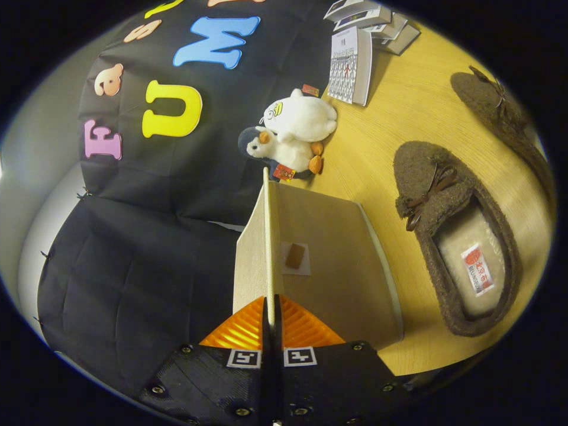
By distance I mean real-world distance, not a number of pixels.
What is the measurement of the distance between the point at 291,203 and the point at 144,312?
2.705ft

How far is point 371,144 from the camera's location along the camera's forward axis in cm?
32.0

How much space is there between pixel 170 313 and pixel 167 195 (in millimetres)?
710

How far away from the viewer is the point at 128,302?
21.32 inches

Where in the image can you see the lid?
(266, 248)

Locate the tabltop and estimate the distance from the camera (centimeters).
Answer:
[408,112], 22.5 centimeters

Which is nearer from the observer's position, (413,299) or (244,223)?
(413,299)

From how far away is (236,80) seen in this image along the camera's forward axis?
22.76 inches

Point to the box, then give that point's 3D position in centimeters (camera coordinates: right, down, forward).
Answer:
(337,266), at (6.0, 6.7, 20.3)

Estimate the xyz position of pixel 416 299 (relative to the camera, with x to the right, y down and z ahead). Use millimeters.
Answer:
(171, 121, 180)

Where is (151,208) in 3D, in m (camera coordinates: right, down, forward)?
(-0.789, -0.039, 0.972)

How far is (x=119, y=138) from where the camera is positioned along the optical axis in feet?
2.131

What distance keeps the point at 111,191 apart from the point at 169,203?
0.434m

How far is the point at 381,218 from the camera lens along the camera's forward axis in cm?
28.5

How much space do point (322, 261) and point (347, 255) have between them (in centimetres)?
4.2

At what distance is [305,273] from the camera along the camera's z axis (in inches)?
7.04

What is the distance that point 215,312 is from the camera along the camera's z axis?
0.711 meters

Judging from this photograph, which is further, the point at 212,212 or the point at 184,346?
the point at 212,212

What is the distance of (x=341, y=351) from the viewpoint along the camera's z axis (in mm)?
62

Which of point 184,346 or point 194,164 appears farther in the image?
point 194,164
